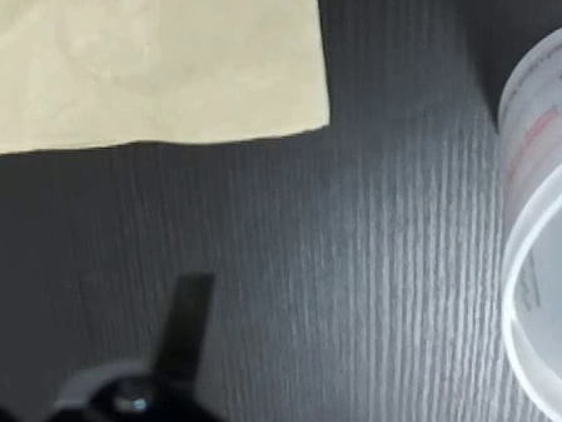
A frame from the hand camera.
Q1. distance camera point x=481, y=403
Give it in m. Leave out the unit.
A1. 0.359

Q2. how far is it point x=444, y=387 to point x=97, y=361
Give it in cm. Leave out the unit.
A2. 13.8

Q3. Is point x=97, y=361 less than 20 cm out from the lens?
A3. no

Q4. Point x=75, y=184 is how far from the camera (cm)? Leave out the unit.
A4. 32.8

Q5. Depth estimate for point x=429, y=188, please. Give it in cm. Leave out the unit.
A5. 31.5

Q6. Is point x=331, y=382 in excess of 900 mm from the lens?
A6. no

